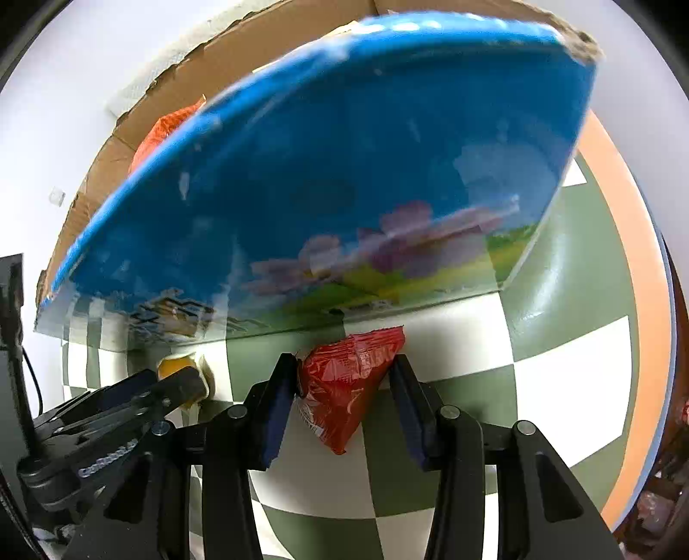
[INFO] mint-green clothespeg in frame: no
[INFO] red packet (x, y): [345, 379]
